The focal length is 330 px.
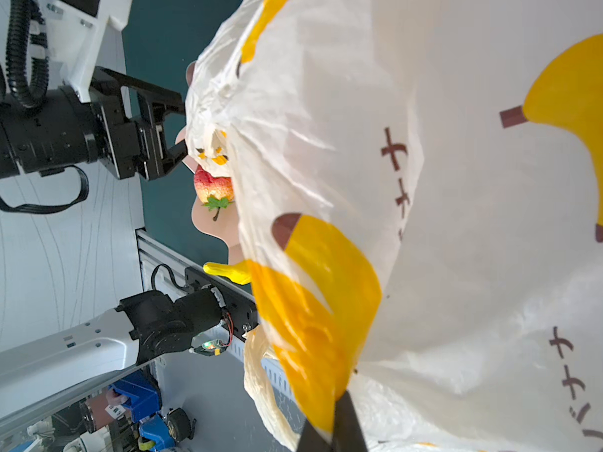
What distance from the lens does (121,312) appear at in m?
0.473

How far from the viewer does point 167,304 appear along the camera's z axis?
1.657ft

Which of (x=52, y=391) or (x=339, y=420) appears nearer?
(x=339, y=420)

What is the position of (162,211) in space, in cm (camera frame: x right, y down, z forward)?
(-27.5, -2.9, 69.9)

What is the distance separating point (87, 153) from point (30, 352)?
252 mm

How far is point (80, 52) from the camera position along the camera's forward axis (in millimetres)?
278

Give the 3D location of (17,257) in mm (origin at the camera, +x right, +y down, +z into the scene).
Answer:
(-529, 55, 675)

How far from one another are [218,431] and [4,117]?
2.131 ft

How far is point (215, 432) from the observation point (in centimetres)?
71.7

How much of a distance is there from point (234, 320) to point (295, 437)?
1.105 ft

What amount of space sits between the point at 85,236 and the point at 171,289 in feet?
0.676

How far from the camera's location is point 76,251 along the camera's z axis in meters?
0.736

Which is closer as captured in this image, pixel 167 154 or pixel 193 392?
pixel 167 154

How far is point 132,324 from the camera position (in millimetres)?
464

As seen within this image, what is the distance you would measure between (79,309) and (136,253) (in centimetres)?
15.6

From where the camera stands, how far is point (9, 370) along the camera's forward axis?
0.384 metres

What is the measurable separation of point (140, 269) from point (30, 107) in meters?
0.633

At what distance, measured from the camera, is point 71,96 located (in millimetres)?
283

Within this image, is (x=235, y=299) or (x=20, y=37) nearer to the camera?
(x=20, y=37)

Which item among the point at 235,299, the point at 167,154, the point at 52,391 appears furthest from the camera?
the point at 235,299

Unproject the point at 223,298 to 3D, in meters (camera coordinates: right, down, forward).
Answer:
(-0.127, 0.113, 0.576)

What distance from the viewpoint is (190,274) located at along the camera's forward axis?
63.2 cm

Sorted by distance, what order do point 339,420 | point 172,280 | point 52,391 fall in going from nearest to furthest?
point 339,420, point 52,391, point 172,280
